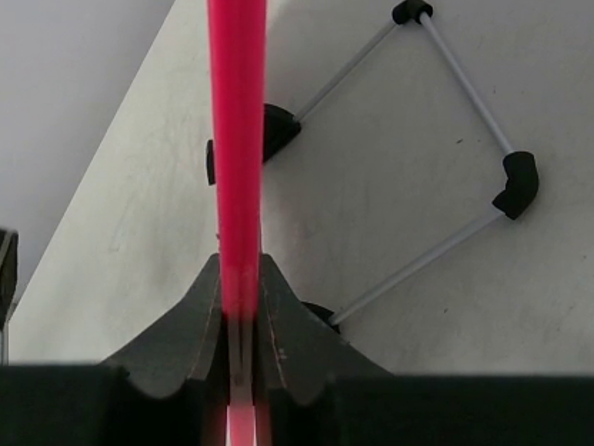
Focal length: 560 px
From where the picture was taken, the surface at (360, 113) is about 320 mm away.
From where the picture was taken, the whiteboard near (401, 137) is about 286 mm away.
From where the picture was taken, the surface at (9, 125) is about 734 mm away.
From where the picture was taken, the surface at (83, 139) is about 786 mm away.
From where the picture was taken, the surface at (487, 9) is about 273 mm away.
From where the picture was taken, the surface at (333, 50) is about 366 mm away.
